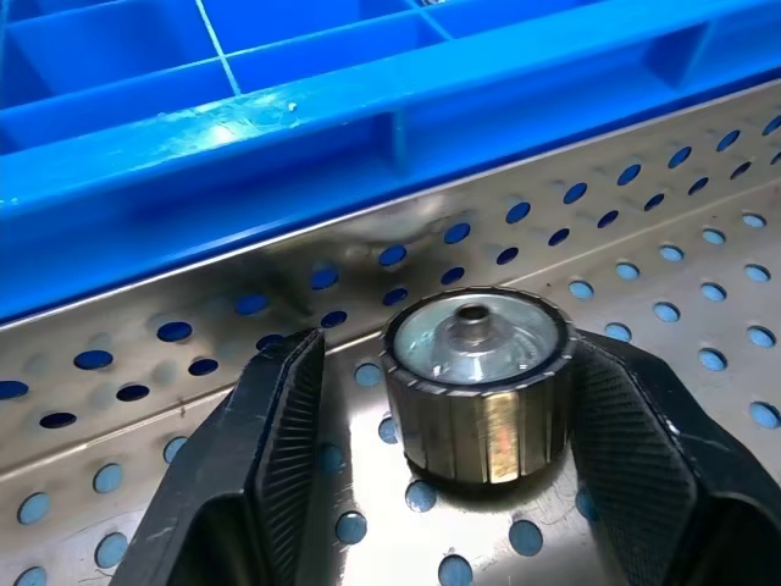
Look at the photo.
[request] Planning a pinch grasp on the metal roller at <476, 357>: how wide is it?
(a) 0.032 m
(b) 0.015 m
[reply] a
